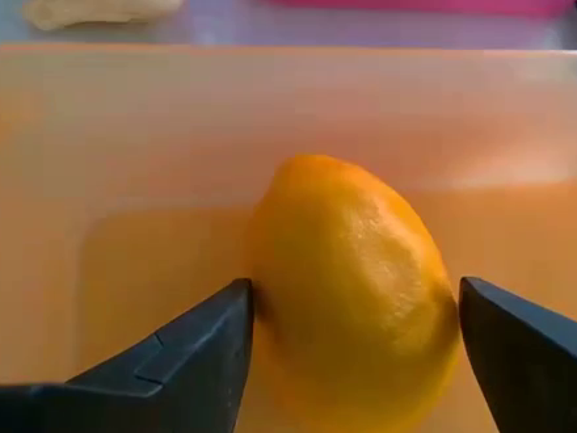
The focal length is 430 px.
How far is the garlic bulb at [87, 8] beyond where the jaws currently end, along the gripper axis? Use a full sentence. Projected onto the approach axis, the distance from the fingertips to the garlic bulb at [87, 8] comes to 8.1 cm.
How far are the tips of the gripper jaws from the lemon at [358, 310]? Reply in plain English. Straight-line range from the fingertips to the lemon at [358, 310]: 1.4 cm.
Is the garlic bulb at [87, 8] right of the gripper or left of it? Use a full sentence. To center on the garlic bulb at [87, 8], the arm must translate left.
Do the fingers need to come up or go down in the wrist cam's view to aim at the garlic bulb at [87, 8]? Use a full sentence. For the fingers to point right at the garlic bulb at [87, 8], the wrist-cam view says move up.
